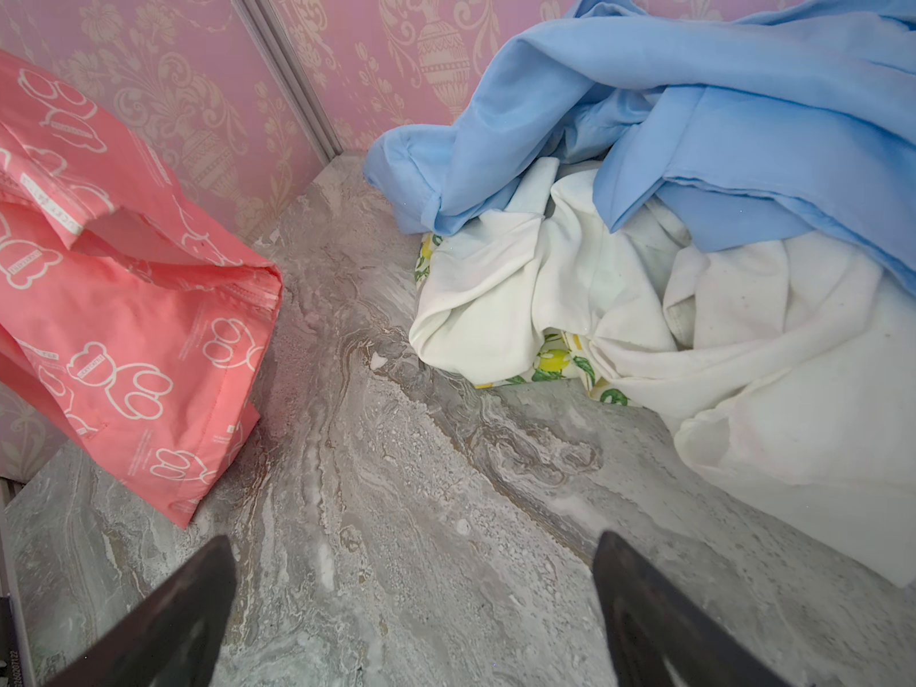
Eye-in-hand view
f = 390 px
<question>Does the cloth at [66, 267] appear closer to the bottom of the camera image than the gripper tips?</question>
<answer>no</answer>
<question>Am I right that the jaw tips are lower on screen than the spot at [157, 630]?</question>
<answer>no</answer>
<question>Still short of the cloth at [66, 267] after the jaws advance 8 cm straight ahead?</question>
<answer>yes</answer>
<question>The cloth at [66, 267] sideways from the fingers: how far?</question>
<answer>9.3 in left</answer>
